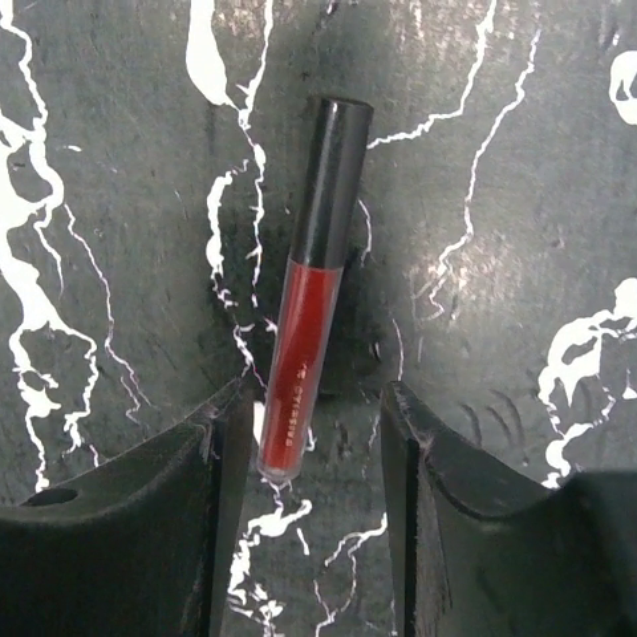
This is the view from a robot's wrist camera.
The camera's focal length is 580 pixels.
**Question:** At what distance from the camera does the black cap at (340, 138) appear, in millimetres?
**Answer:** 129 millimetres

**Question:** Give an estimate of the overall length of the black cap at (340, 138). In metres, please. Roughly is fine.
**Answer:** 0.04 metres

